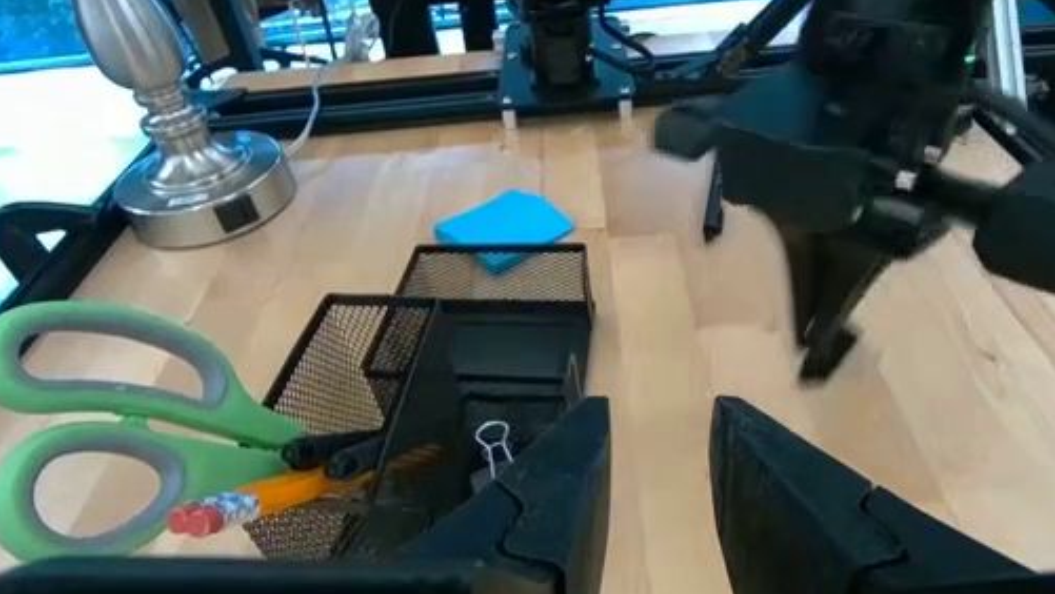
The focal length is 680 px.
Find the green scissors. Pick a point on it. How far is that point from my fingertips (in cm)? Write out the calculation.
Where the fingertips would meet: at (656, 432), depth ≈ 11.0 cm
Green scissors: at (201, 466), depth ≈ 20.5 cm
Forward = object depth - fingertip depth = 20.5 - 11.0 = 9.5 cm
Right of the fingertips ≈ -12.9 cm
Down from the fingertips ≈ 2.7 cm
Total distance = √(forward² + right² + down²) = √(9.5² + (-12.9)² + 2.7²) = 16.2 cm
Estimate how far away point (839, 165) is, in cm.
20.7
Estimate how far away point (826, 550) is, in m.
0.062
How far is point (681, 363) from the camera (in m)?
0.392
